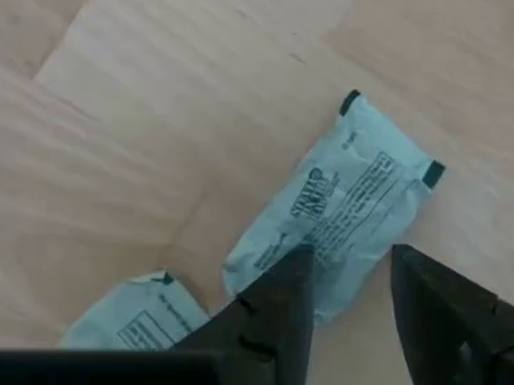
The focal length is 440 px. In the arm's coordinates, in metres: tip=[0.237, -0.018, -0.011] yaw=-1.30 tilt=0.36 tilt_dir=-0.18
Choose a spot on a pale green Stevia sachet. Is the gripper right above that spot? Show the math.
Pale green Stevia sachet: at (338, 205)
Spot straight below the gripper: (351, 261)
Error right in the picture ≈ -0.004 m
Error up in the picture ≈ 0.014 m
Picture right, in the arm's axes = (cos(yaw), sin(yaw)) = (cos(-1.30), sin(-1.30)) = (0.267, -0.964)
Picture up, in the arm's axes = (-sin(yaw), cos(yaw)) = (0.964, 0.267)
Move = error right × picture right + error up × picture up = -0.004 × (0.267, -0.964) + 0.014 × (0.964, 0.267) = (0.012, 0.008) m
Target = tip + move = (0.237, -0.018) + (0.012, 0.008) = (0.249, -0.010) m
Distance to move = √(0.012² + 0.008²) = 0.014 m
Lined up (within 0.02 m)? 0.014 < 0.02, so yes
